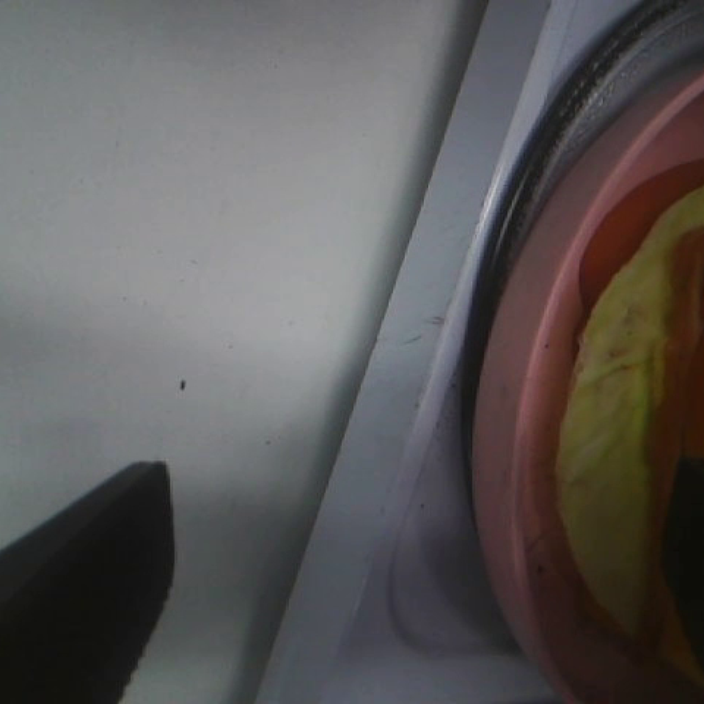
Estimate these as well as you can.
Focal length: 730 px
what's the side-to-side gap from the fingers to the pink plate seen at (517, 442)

0.9 inches to the right

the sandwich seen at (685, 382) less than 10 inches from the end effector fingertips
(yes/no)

Yes

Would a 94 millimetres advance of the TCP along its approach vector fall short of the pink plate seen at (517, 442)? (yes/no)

No

